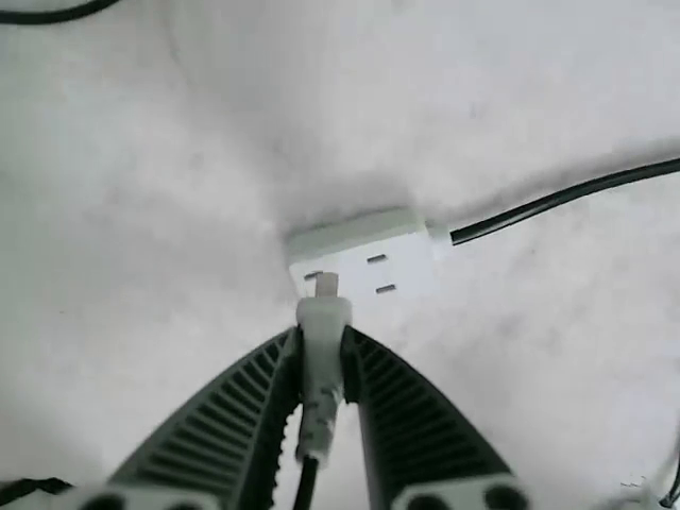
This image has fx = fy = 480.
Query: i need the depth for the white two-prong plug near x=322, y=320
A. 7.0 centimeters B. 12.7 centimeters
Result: B
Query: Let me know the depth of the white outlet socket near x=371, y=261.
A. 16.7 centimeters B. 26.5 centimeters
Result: A
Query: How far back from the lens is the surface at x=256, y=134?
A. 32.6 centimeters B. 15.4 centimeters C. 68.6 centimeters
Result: B
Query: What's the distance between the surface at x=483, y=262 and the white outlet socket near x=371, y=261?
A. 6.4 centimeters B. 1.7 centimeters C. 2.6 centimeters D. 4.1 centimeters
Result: D
